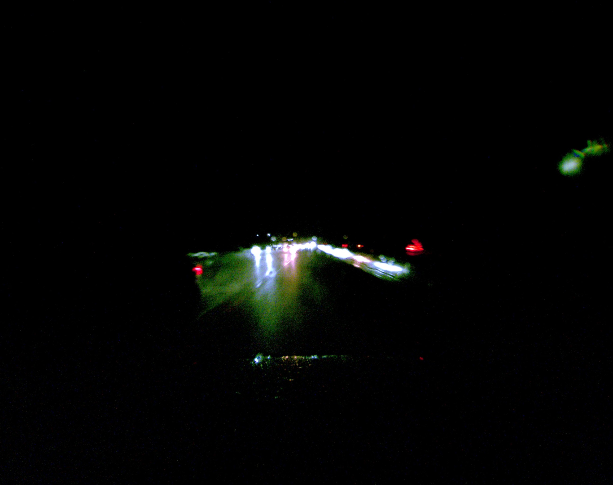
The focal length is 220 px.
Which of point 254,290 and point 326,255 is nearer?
point 254,290

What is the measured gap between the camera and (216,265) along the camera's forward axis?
60.5ft

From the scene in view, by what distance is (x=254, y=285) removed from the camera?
8970 mm

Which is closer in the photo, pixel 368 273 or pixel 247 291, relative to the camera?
pixel 247 291

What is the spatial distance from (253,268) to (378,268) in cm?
880

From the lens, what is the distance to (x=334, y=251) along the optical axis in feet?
85.6

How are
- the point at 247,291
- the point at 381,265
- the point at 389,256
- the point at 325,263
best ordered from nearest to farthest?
the point at 247,291 < the point at 381,265 < the point at 389,256 < the point at 325,263

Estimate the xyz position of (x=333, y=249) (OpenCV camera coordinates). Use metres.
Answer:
(3.31, 0.59, 27.18)

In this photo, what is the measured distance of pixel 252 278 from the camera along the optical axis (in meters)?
10.9

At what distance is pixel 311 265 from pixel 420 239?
6780 centimetres

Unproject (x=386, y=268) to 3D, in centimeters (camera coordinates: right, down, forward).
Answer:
(314, 93, 859)

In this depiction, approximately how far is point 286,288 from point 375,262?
4410 millimetres

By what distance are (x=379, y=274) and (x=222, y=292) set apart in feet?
20.5

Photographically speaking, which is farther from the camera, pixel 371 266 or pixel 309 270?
pixel 309 270

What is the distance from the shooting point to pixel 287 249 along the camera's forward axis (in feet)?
121

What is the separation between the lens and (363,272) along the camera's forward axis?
1160 cm

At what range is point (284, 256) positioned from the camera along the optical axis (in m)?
28.3

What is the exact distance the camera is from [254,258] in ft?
83.4

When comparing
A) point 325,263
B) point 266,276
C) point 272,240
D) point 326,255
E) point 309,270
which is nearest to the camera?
point 266,276

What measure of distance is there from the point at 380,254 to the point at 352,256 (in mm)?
2470

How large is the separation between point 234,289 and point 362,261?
7.36m

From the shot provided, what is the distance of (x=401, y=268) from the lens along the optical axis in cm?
721

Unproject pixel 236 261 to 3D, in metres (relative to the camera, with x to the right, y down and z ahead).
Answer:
(-7.31, 1.70, 22.03)
